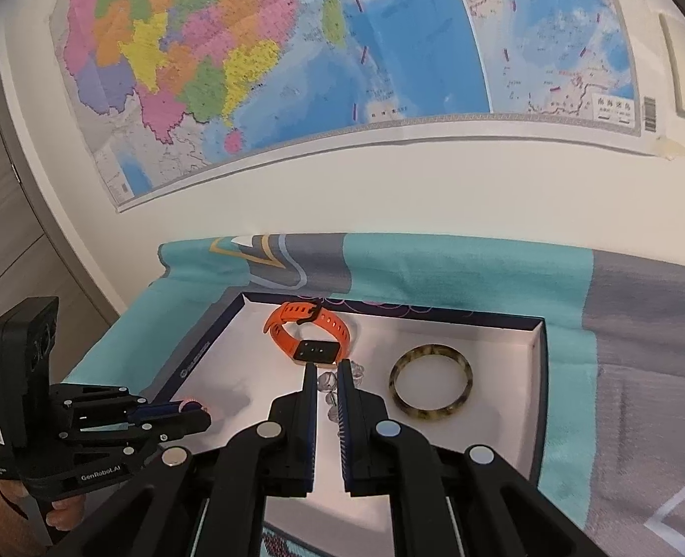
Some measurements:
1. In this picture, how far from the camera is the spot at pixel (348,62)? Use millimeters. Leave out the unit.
212
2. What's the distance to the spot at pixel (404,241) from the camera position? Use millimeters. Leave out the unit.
296
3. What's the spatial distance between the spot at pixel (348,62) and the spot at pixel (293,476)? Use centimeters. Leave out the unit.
27.7
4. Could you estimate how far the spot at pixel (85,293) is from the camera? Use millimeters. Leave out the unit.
1034
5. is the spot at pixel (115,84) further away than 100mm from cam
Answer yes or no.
Yes.
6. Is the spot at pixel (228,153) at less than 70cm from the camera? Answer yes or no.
Yes.
